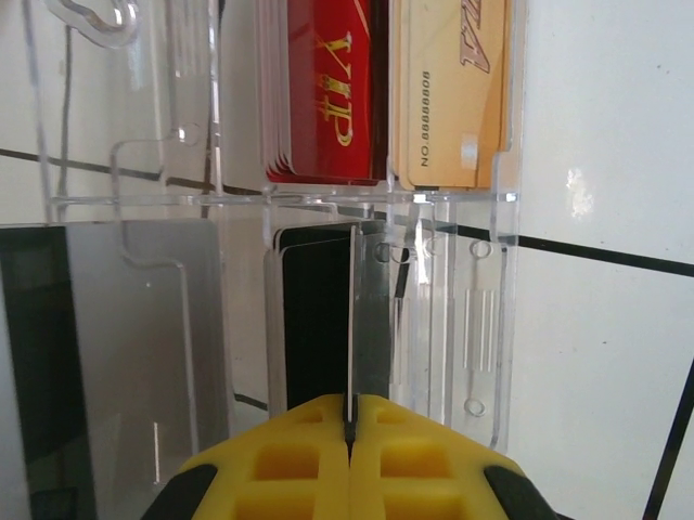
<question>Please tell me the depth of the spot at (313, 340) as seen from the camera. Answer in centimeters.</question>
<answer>Approx. 10.0 cm.</answer>
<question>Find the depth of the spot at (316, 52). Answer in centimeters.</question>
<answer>Approx. 9.9 cm.</answer>
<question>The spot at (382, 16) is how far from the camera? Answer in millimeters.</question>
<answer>Approx. 114 mm.</answer>
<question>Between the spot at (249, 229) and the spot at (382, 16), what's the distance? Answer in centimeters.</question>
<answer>Approx. 10.9 cm.</answer>
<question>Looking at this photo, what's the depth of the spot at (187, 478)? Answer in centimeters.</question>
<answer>Approx. 6.0 cm.</answer>
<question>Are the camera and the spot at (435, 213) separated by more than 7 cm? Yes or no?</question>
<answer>Yes.</answer>
